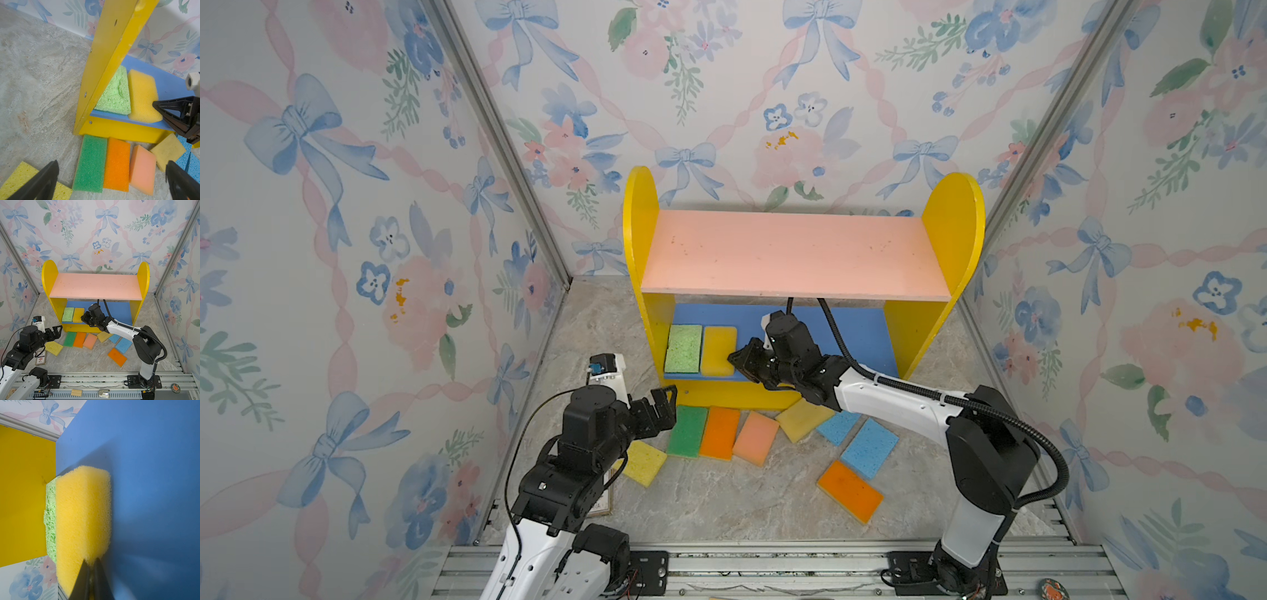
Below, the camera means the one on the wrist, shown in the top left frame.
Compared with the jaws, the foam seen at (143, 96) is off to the right.
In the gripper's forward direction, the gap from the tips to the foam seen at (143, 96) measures 6.2 in.
